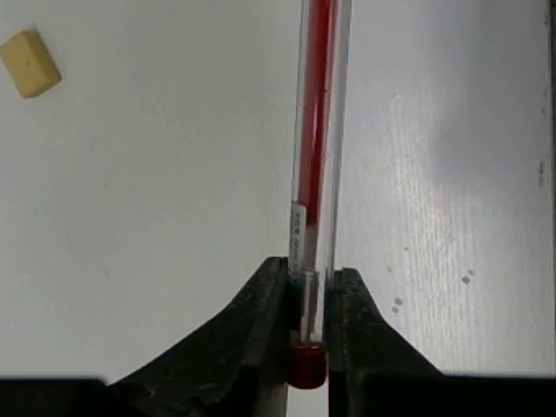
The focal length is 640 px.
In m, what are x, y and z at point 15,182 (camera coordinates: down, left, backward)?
(-0.016, 0.162, -0.414)

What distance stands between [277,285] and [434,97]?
0.732 feet

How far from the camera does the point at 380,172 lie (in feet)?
1.109

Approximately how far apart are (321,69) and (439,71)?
8.59 inches

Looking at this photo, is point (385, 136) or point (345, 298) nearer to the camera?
point (345, 298)

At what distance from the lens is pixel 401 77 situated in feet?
1.065

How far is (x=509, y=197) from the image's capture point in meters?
0.319

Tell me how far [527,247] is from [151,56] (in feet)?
0.754

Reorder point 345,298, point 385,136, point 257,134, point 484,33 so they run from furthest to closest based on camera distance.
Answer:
1. point 257,134
2. point 385,136
3. point 484,33
4. point 345,298

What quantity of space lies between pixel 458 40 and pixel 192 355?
26.5cm

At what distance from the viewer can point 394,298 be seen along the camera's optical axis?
1.147ft

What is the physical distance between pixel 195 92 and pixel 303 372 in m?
0.259

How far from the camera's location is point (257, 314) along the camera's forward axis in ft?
0.355

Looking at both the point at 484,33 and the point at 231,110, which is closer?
the point at 484,33

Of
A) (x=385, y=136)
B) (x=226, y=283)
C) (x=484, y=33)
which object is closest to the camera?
(x=484, y=33)

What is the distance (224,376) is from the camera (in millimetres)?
83

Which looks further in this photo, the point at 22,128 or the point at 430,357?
the point at 22,128

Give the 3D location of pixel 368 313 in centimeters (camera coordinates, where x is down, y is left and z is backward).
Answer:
(1.8, -1.5, -10.8)

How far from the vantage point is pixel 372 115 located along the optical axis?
1.094ft

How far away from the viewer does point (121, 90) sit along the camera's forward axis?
378mm

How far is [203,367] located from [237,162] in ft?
0.923

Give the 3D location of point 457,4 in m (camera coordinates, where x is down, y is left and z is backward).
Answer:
(-0.101, -0.088, -0.309)

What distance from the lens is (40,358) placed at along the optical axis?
43.7 centimetres
